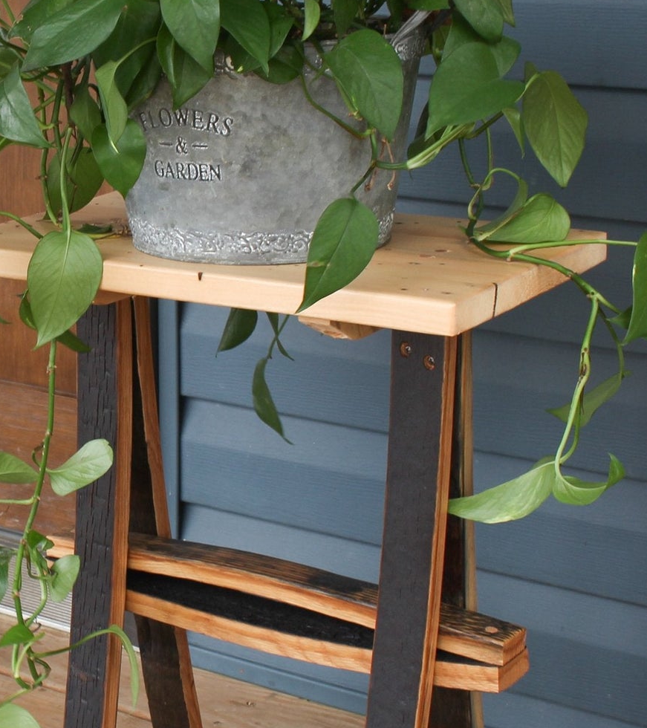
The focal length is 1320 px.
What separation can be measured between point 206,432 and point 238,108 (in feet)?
2.57

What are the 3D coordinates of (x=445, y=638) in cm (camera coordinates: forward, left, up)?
(125, -11, -26)

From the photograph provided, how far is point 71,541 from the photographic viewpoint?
1432 mm

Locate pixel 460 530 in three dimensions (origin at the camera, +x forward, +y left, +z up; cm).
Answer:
(134, -14, -17)

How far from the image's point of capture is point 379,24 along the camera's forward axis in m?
1.22

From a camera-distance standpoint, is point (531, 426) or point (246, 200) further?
point (531, 426)

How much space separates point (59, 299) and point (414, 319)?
0.31m

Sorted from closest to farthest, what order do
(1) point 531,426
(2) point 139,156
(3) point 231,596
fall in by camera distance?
1. (2) point 139,156
2. (3) point 231,596
3. (1) point 531,426

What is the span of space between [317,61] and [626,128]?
50 centimetres

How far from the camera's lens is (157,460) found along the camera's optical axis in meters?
1.48

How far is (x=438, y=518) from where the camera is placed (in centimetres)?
121

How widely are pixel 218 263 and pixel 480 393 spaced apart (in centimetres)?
55

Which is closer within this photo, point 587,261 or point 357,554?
point 587,261

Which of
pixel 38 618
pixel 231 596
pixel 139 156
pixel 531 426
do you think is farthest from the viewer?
pixel 38 618

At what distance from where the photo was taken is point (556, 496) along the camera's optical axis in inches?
44.3

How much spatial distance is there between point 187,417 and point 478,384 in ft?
1.46

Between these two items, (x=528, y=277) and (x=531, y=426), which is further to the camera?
(x=531, y=426)

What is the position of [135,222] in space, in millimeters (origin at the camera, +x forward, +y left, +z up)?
(1254, 180, 135)

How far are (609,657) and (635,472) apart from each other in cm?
24

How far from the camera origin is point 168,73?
109cm

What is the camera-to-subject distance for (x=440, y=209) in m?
1.63

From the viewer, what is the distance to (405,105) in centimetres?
126

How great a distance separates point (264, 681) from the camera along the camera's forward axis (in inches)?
74.1
